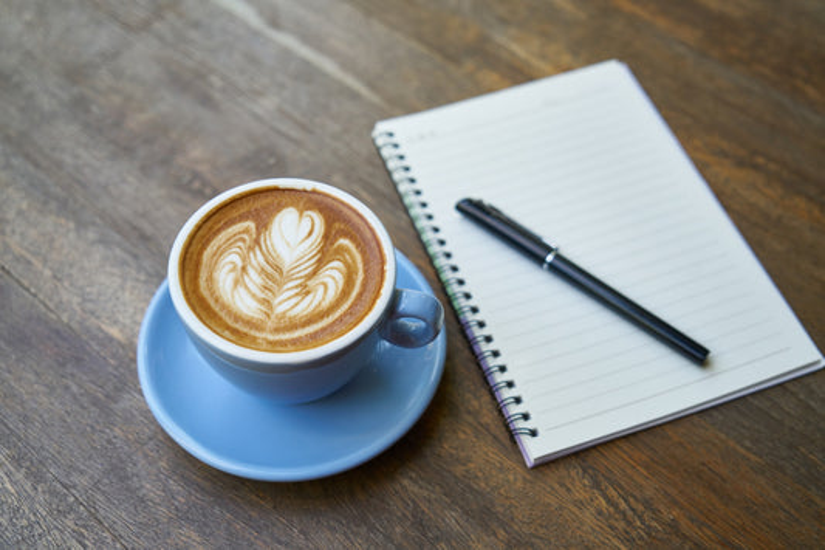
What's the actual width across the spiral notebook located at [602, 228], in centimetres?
14.4 cm.
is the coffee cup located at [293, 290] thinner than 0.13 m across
Yes.
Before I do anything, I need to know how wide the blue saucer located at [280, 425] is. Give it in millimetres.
120 mm.
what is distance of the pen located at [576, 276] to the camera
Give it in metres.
0.459 m.
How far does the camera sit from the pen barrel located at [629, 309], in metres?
0.452 m.
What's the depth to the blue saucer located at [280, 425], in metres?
0.410 m.
